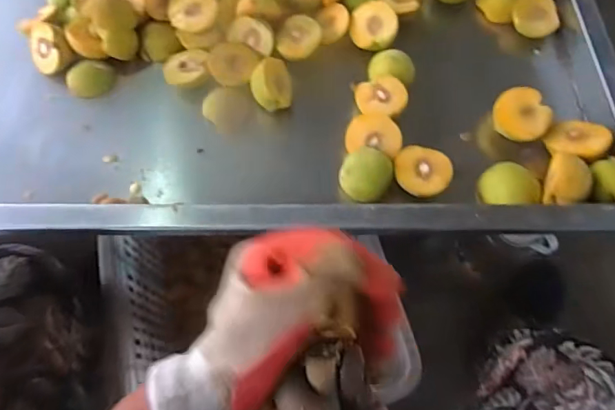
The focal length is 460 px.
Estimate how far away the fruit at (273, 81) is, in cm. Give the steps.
Edge pixels: (271, 57), (271, 112)
Actual size ≈ 6.6 cm
Size in the image = 112 - 57 = 55 px
Distance = focal length * actual size / size in the image = 460 * 6.6 / 55 = 55.2 cm
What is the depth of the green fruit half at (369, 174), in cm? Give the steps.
Edge pixels: (365, 146), (365, 203)
Actual size ≈ 6.2 cm
Size in the image = 203 - 146 = 57 px
Distance = focal length * actual size / size in the image = 460 * 6.2 / 57 = 50.0 cm
